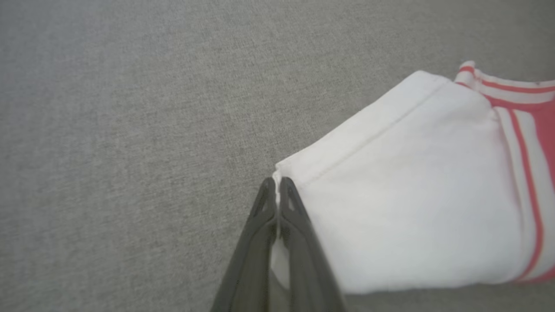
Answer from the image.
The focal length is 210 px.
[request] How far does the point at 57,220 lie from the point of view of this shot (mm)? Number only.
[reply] 89
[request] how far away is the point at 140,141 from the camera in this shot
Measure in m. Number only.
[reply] 0.105
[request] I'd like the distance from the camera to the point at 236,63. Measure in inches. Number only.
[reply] 5.0
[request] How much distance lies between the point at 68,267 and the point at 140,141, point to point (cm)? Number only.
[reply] 6.1
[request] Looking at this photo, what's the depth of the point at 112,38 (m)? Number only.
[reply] 0.133
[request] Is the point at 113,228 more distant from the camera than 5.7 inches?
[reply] No
